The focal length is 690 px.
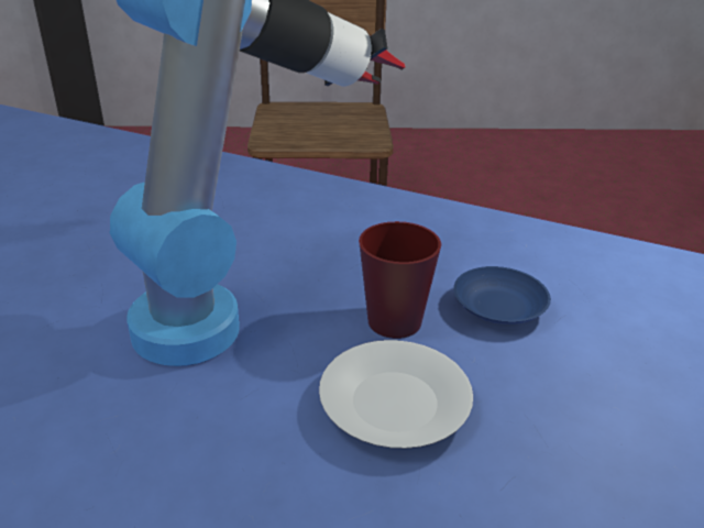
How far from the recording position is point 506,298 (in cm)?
80.2

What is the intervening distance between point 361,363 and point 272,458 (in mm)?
138

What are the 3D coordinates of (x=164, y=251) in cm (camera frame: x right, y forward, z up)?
(-16.9, 62.0, 1.1)

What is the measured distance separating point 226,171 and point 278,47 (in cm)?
45.9

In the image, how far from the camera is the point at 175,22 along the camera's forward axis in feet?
1.83

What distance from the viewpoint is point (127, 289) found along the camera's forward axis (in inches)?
31.85

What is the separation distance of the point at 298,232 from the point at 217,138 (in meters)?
0.32

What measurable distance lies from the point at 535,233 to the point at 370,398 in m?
0.40

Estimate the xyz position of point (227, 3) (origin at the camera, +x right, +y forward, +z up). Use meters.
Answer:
(-0.104, 0.574, 0.217)

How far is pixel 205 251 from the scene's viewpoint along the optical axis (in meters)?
0.65

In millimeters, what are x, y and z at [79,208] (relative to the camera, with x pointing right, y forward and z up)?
(-385, 974, 79)

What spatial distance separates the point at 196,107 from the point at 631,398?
494 millimetres

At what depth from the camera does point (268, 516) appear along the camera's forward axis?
0.55m

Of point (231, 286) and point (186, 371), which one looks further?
point (231, 286)

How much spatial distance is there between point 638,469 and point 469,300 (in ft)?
0.87

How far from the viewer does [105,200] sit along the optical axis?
995mm

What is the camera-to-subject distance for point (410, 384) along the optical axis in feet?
2.22

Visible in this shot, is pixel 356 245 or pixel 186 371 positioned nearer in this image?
pixel 186 371

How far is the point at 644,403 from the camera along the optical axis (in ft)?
2.19

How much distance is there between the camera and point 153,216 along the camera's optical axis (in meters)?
0.64

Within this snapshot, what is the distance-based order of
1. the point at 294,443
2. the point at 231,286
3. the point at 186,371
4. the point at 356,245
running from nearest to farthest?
the point at 294,443
the point at 186,371
the point at 231,286
the point at 356,245

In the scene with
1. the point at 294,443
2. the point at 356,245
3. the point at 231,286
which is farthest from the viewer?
the point at 356,245
